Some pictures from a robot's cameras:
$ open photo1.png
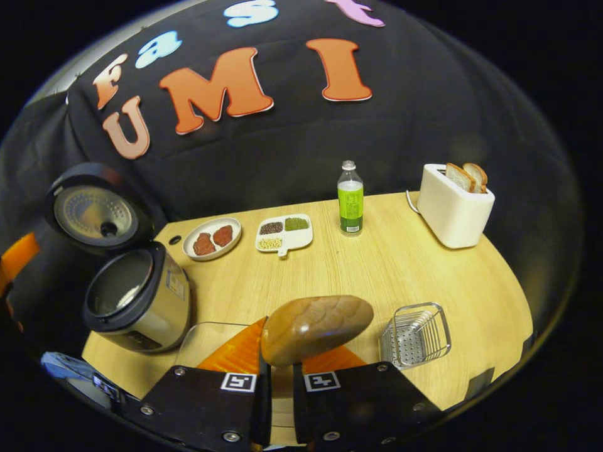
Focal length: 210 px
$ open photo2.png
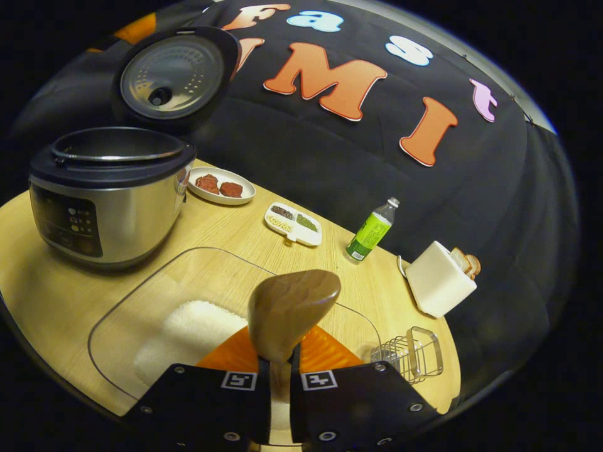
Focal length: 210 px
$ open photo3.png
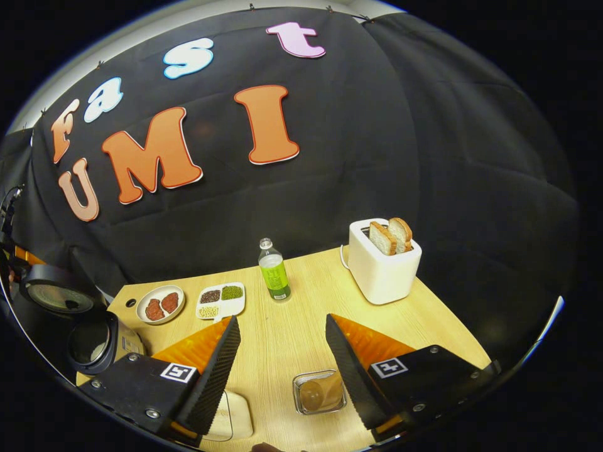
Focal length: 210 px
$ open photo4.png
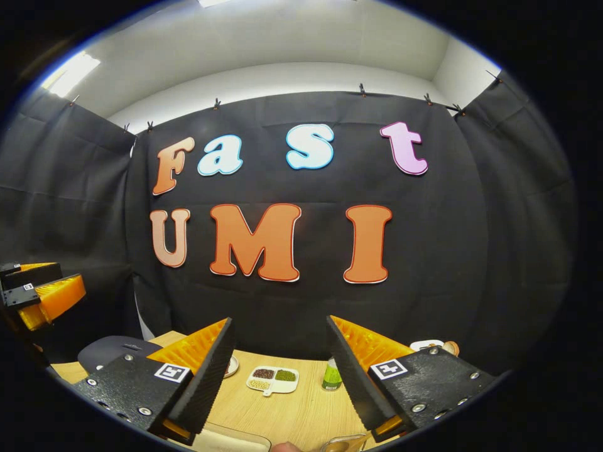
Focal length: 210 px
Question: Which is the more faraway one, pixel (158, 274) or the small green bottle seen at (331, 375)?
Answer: Pixel (158, 274).

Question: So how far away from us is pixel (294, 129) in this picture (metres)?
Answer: Approximately 0.747 metres.

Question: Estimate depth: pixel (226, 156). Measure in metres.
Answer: Approximately 0.760 metres.

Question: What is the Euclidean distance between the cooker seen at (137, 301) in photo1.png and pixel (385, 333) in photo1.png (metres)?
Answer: Approximately 0.381 metres.

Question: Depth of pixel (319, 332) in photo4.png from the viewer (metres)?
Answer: Approximately 0.673 metres.

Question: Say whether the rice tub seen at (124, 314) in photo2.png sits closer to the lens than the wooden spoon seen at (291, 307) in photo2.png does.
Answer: No.

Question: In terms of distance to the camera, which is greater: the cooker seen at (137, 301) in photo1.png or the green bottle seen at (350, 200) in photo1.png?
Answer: The green bottle.

